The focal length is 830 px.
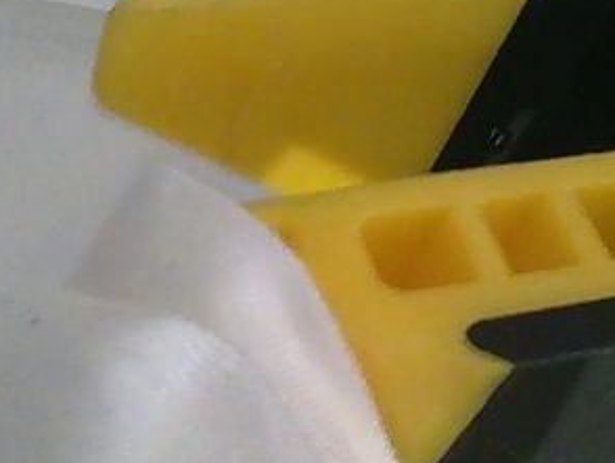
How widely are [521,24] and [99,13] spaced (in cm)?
51.8

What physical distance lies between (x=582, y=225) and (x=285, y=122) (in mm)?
60

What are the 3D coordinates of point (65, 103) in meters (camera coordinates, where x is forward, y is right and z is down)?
(0.538, -0.145, -0.076)

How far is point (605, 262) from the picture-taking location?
77mm

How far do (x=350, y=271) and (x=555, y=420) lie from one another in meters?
0.025

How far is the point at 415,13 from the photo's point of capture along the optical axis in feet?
0.397

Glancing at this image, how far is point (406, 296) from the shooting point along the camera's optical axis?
0.073m

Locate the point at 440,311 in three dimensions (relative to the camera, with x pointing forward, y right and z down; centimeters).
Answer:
(7.2, 1.2, 0.7)

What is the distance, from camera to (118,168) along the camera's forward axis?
1.788 ft

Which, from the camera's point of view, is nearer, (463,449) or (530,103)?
(463,449)

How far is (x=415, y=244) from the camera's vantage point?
82 mm

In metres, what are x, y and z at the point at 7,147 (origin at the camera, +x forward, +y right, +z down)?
(0.490, -0.164, -0.044)

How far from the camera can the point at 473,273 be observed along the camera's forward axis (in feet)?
0.249

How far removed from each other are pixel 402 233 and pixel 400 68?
0.053 m

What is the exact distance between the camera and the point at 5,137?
49.2 cm

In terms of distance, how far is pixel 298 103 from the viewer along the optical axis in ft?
0.416

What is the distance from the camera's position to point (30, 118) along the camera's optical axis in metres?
0.512

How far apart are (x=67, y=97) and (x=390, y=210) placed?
19.46 inches

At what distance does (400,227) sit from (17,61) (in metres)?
0.491
